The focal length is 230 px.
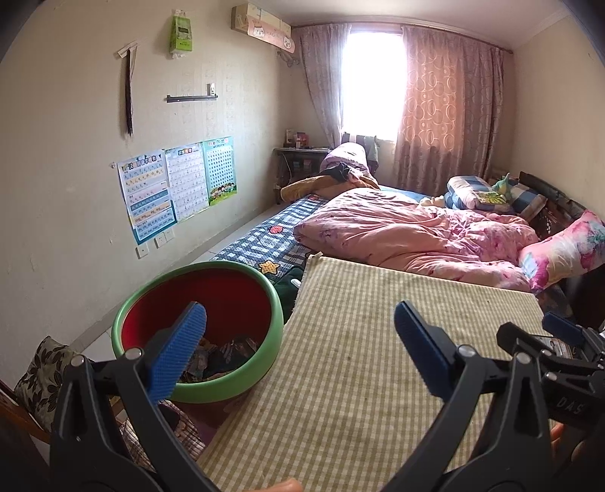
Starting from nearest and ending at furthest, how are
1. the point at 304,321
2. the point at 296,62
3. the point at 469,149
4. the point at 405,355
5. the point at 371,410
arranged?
the point at 371,410 < the point at 405,355 < the point at 304,321 < the point at 469,149 < the point at 296,62

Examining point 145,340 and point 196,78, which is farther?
point 196,78

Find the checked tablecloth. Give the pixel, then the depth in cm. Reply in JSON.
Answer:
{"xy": [359, 378], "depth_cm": 24.4}

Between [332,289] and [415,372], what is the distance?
0.202 metres

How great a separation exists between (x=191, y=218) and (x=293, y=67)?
7.624ft

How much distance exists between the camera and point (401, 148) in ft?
7.891

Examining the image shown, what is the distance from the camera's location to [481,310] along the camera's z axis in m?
0.325

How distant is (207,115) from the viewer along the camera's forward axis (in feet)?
5.314

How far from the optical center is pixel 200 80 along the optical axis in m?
1.418

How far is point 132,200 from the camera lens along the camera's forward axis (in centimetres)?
121.5

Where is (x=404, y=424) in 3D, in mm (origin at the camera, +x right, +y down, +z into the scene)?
(116, 210, 180)

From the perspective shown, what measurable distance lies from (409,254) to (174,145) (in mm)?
1651

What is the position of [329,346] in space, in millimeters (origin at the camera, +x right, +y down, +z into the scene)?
(39, 147, 291)

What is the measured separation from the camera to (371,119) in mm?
2445

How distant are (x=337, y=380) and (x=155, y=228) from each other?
163.9 cm

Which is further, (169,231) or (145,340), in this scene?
(169,231)

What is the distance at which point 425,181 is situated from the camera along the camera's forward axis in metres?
2.440

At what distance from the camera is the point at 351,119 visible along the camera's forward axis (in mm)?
2548

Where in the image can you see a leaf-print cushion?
[42,375]
